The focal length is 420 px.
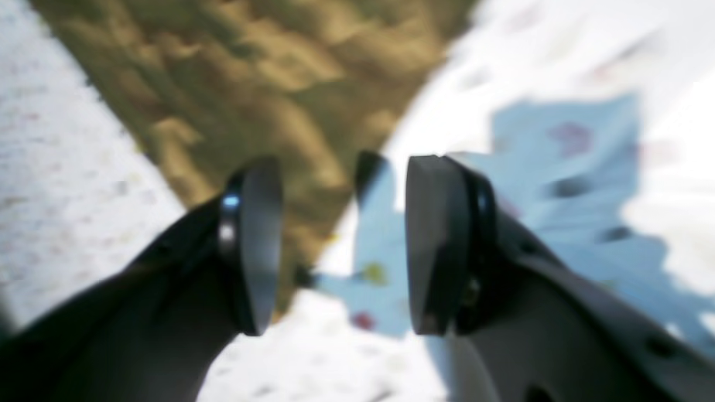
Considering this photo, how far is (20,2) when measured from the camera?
0.357 metres

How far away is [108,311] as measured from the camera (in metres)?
0.063

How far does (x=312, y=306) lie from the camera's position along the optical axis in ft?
0.673

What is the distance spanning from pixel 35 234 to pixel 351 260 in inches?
15.14

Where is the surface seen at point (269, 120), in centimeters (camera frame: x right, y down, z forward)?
(-4.2, -3.8, 20.0)

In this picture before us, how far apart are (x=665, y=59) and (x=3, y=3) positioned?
507 millimetres

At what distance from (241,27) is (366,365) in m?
0.168

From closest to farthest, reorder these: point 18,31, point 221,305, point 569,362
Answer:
1. point 569,362
2. point 221,305
3. point 18,31

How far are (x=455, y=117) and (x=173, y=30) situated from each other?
171 millimetres

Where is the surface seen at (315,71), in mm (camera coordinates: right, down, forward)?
(-18, -55, 181)

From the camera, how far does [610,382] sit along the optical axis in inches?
2.24

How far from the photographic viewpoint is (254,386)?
24.1cm

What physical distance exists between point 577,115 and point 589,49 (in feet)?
0.060

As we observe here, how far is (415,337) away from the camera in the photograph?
172 millimetres

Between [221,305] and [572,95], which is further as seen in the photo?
[572,95]

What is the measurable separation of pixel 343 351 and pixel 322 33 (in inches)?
5.59

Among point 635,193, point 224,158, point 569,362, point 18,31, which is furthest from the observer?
point 18,31

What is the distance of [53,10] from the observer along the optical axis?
1.055 feet

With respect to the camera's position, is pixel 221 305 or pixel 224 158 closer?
pixel 221 305

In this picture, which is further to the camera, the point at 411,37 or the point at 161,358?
the point at 411,37

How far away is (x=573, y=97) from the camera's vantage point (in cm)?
12.6

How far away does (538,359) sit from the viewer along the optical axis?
0.237ft

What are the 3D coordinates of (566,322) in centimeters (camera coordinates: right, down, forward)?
(3.3, 1.9, 6.6)
